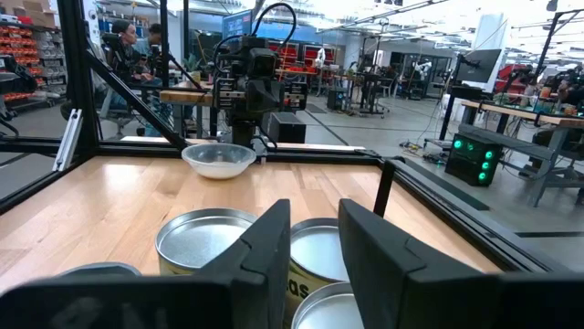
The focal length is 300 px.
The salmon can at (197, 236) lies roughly 103 mm from the fingertips.
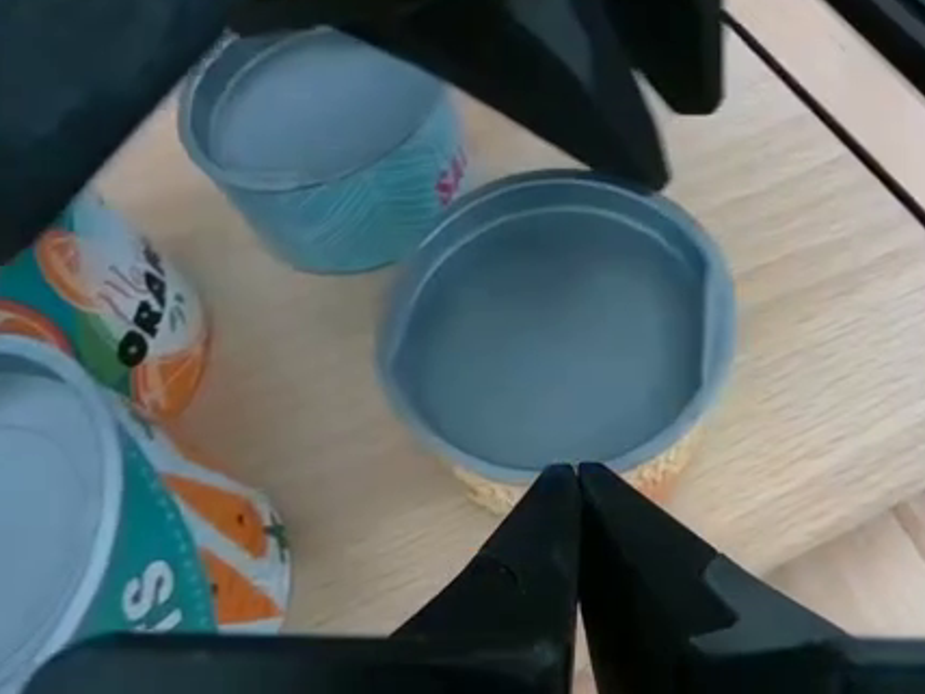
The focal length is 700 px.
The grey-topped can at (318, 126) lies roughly 101 mm from the fingertips.
